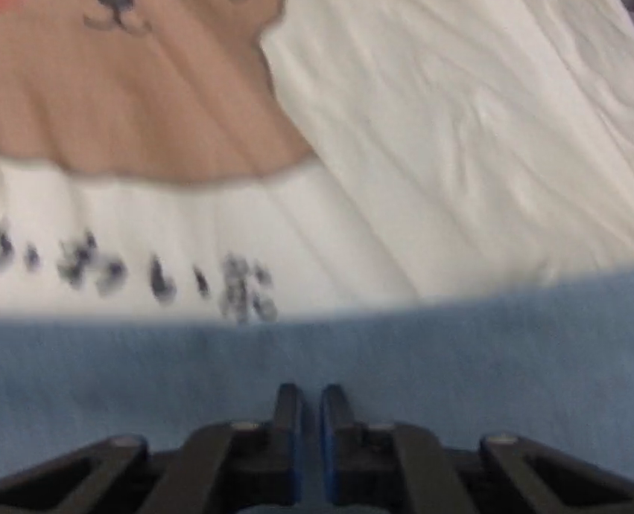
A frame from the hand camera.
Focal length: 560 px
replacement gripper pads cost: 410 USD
Judging by depth only, is pixel [633, 221] nearer to the viewer than pixel [598, 513]? Answer yes or no. Answer: No
I want to know how far pixel [346, 275] is from the camera. No need to be exact. Answer in a sentence. Answer: The depth is 9 inches.
Compared with the spot @ [460, 45], is pixel [460, 252] farther from the camera? Answer yes or no. Answer: No
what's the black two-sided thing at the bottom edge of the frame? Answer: It's the robot's gripper, with its two fingers close together.
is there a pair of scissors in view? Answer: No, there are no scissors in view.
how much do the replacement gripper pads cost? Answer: 410 USD
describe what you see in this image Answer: A dark gripper points at wrinkled off-white fabric printed with a brown cartoon animal and blurry dark lettering, with a plain blue fabric-like surface in front of it.
